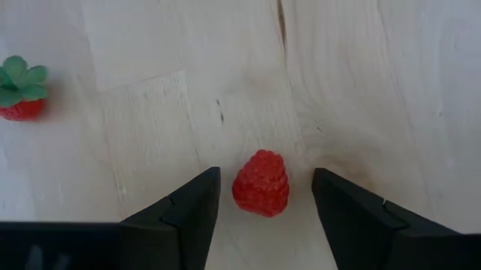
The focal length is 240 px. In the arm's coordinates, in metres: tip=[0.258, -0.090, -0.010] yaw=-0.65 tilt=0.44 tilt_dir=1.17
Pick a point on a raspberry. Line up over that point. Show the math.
Raspberry: at (261, 184)
Spot straight below the gripper: (265, 180)
Gap right in the picture ≈ -0.001 m
Gap up in the picture ≈ -0.001 m
Picture right, in the arm's axes = (cos(yaw), sin(yaw)) = (cos(-0.65), sin(-0.65)) = (0.796, -0.605)
Picture up, in the arm's axes = (-sin(yaw), cos(yaw)) = (0.605, 0.796)
Move = gap right * picture right + gap up * picture up = -0.001 * (0.796, -0.605) + (-0.001) * (0.605, 0.796) = (-0.001, 0.000) m
Target = tip + move = (0.258, -0.090) + (-0.001, 0.000) = (0.257, -0.090) m
Length of the move = sqrt((-0.001)^2 + 0.000^2) = 0.001 m
Lined up already (within 0.02 m)? 0.001 < 0.02, so yes
